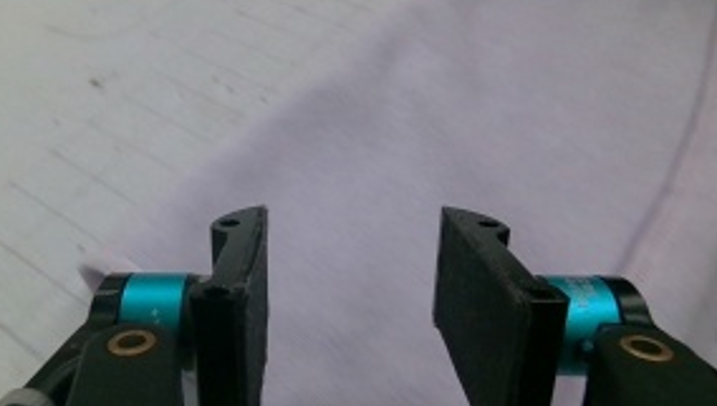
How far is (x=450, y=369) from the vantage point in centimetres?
16.3

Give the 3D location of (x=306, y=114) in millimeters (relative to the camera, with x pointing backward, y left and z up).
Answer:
(-230, 22, 37)

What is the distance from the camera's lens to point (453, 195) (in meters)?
0.209

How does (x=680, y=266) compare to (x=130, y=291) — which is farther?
(x=680, y=266)

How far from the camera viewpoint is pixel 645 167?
232 mm

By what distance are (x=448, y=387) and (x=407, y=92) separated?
135 millimetres

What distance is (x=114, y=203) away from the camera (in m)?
0.188

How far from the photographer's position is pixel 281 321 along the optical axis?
16.7 cm

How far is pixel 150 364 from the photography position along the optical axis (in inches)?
2.45

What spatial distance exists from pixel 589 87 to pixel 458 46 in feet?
0.205

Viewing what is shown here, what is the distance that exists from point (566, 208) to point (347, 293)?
0.092 meters

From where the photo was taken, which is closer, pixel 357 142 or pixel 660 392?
pixel 660 392

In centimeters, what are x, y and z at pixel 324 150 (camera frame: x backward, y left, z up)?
(-21.8, 1.4, 2.1)

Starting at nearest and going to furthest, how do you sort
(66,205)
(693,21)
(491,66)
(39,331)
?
(39,331)
(66,205)
(491,66)
(693,21)

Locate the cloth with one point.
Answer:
(473,114)

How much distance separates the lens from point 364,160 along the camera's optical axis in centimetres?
21.6

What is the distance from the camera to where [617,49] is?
28.8cm

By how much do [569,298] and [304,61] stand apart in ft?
0.662
